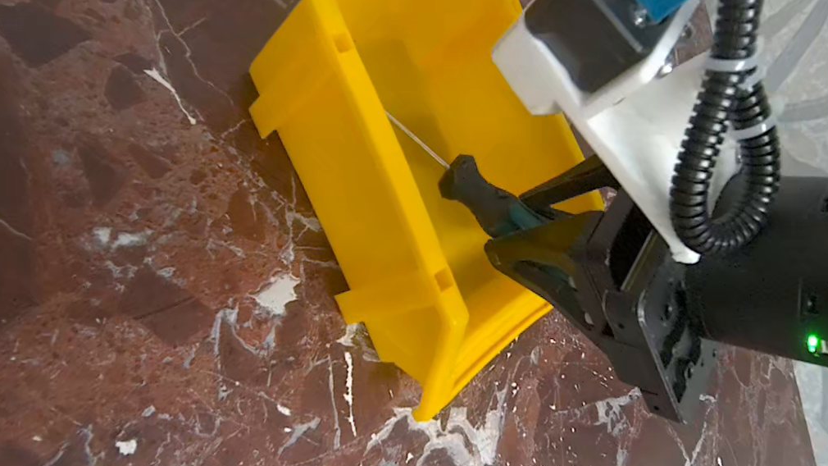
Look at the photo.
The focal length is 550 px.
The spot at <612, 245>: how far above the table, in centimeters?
It's 12.9 centimetres up.
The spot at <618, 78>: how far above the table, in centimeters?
It's 15.8 centimetres up.
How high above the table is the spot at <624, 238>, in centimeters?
Its height is 13.0 centimetres.
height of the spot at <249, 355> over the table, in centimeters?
Its height is 0.0 centimetres.
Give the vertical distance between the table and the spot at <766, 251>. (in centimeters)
It's 16.7 centimetres up.
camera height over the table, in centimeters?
It's 23.5 centimetres up.
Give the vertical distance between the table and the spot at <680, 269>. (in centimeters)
It's 14.2 centimetres up.
